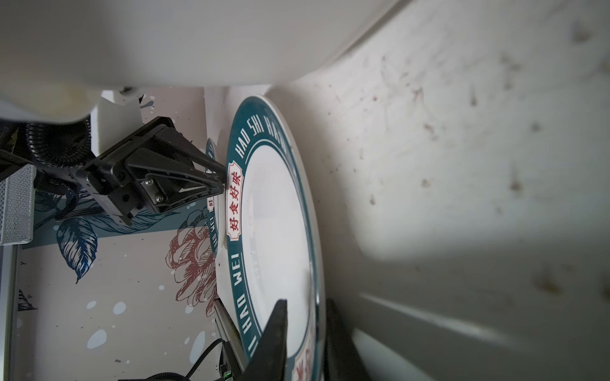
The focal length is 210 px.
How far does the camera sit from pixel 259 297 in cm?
17.4

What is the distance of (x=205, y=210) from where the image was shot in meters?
0.594

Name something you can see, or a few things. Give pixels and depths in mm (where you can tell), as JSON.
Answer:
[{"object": "countertop", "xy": [463, 165], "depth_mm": 47}, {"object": "bin", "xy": [197, 40]}]

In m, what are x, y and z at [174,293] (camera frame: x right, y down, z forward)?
(-0.320, 0.247, 0.532)

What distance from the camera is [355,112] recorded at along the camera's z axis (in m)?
0.070

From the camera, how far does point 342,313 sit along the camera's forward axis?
0.303 ft

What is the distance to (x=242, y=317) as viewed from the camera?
18.8cm

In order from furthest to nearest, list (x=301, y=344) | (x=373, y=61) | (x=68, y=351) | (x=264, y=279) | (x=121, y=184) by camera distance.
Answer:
1. (x=68, y=351)
2. (x=121, y=184)
3. (x=264, y=279)
4. (x=301, y=344)
5. (x=373, y=61)

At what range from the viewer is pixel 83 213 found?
1.572 feet

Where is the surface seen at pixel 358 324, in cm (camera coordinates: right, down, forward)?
(2.1, 5.0, 8.4)

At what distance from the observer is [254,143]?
0.505 ft

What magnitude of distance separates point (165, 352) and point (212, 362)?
11.4 cm

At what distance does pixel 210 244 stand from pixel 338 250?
0.526 m

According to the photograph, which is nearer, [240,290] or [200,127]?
[240,290]

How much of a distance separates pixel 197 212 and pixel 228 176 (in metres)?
0.438

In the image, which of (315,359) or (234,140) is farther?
(234,140)

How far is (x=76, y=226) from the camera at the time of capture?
47.1cm

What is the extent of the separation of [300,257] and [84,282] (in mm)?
611
